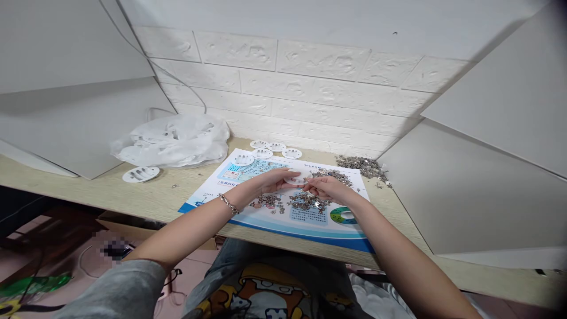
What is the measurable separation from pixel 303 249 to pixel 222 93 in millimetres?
562

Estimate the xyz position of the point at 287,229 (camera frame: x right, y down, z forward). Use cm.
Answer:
(1.9, 18.4, 28.4)

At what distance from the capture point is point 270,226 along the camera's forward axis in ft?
0.94

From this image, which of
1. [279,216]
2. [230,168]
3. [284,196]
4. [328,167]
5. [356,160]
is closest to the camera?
[279,216]

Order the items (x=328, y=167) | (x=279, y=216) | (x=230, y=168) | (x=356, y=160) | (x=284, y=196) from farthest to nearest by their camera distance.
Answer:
(x=356, y=160), (x=328, y=167), (x=230, y=168), (x=284, y=196), (x=279, y=216)

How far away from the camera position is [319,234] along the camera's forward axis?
0.28 metres

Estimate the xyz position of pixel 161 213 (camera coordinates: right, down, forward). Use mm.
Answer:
(-246, 148, 295)

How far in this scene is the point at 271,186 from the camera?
31.1cm

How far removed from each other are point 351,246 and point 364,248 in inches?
1.06

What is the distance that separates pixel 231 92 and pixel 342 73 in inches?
12.01

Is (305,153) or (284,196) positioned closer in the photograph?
(284,196)

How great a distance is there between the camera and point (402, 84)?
1.072ft

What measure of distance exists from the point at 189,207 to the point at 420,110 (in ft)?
2.12

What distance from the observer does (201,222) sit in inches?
9.13

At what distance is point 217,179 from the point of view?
37.5 centimetres

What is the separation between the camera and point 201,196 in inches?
13.04

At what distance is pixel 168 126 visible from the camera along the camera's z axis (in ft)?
1.45

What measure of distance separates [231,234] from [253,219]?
1.98 inches

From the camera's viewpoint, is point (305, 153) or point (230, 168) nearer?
point (230, 168)

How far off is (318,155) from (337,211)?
273 millimetres

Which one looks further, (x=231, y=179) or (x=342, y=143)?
(x=342, y=143)

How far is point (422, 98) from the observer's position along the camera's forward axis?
0.35 meters

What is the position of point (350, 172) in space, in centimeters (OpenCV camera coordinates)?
(23.4, 5.0, 45.5)
